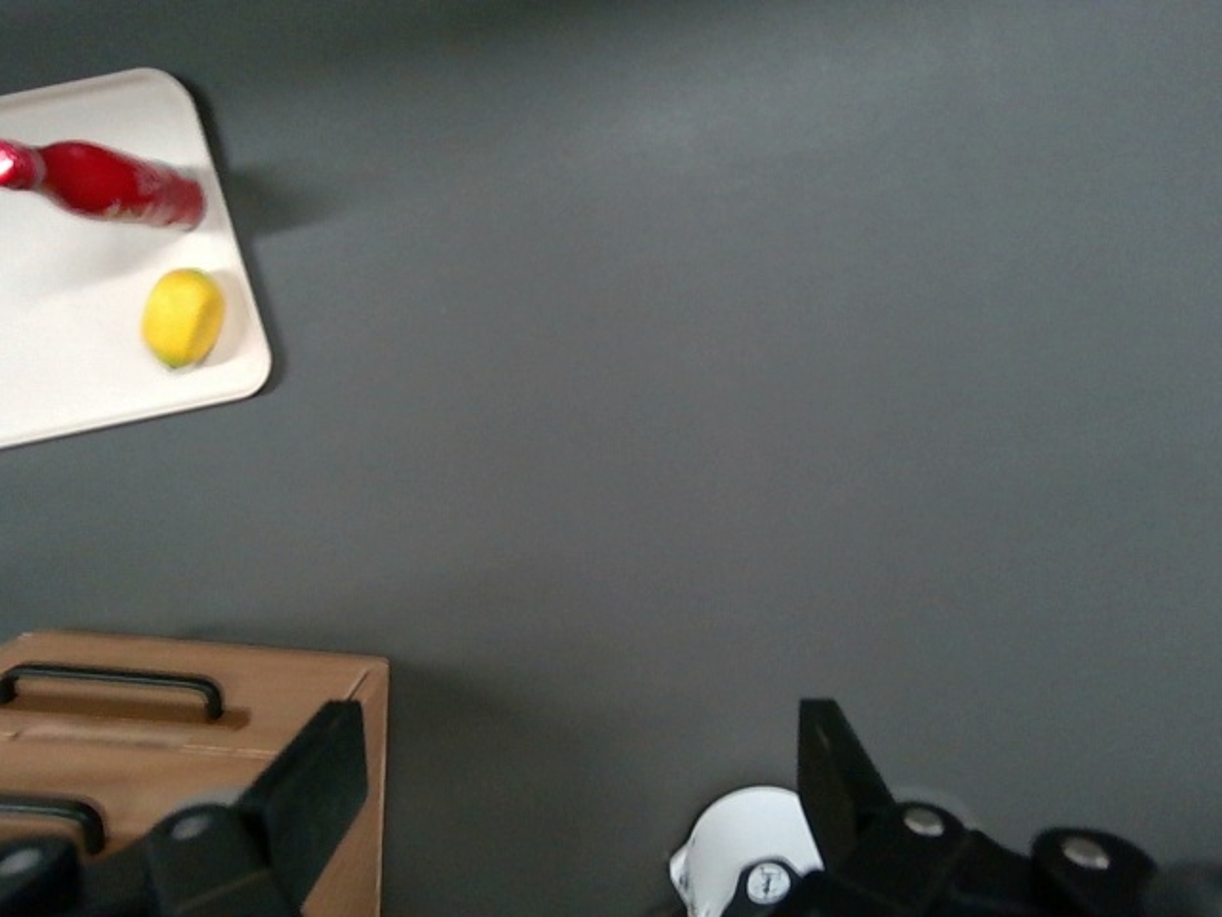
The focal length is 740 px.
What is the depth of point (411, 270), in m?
0.613
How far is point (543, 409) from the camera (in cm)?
64.5
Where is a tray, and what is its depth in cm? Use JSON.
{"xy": [79, 367], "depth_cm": 61.6}
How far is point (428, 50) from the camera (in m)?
0.577
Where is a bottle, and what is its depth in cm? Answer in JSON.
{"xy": [90, 180], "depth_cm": 46.3}
